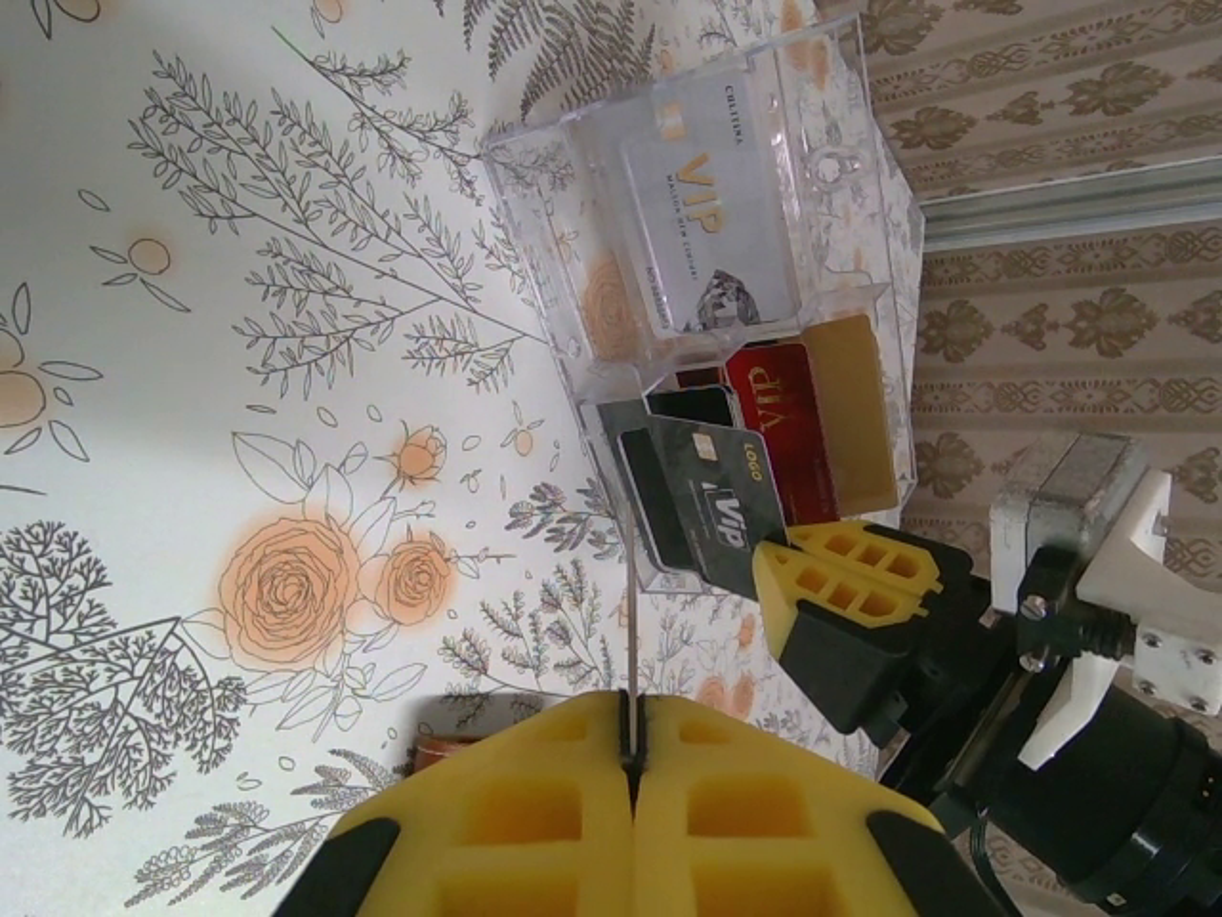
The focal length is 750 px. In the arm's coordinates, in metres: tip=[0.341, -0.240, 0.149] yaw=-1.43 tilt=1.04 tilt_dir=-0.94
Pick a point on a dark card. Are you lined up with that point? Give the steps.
Dark card: at (715, 467)
Where the gripper would land if lowered straight down: (144, 607)
Error right in the image ≈ 0.169 m
Error up in the image ≈ 0.026 m
Image right, in the arm's axes = (cos(yaw), sin(yaw)) = (cos(-1.43), sin(-1.43)) = (0.140, -0.990)
Image up, in the arm's axes = (-sin(yaw), cos(yaw)) = (0.990, 0.140)
Move = error right × image right + error up × image up = 0.169 × (0.140, -0.990) + 0.026 × (0.990, 0.140) = (0.049, -0.164) m
Target = tip + move = (0.341, -0.240) + (0.049, -0.164) = (0.390, -0.404) m
Length of the move = √(0.049² + (-0.164)²) = 0.171 m
Lined up (within 0.02 m)? 0.171 ≥ 0.02, so no
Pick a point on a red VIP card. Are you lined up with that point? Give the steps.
Red VIP card: at (770, 377)
Where the gripper would land if lowered straight down: (144, 607)
Error right in the image ≈ 0.193 m
Error up in the image ≈ 0.058 m
Image right, in the arm's axes = (cos(yaw), sin(yaw)) = (cos(-1.43), sin(-1.43)) = (0.140, -0.990)
Image up, in the arm's axes = (-sin(yaw), cos(yaw)) = (0.990, 0.140)
Move = error right × image right + error up × image up = 0.193 × (0.140, -0.990) + 0.058 × (0.990, 0.140) = (0.084, -0.183) m
Target = tip + move = (0.341, -0.240) + (0.084, -0.183) = (0.425, -0.423) m
Length of the move = √(0.084² + (-0.183)²) = 0.201 m
Lined up (within 0.02 m)? 0.201 ≥ 0.02, so no
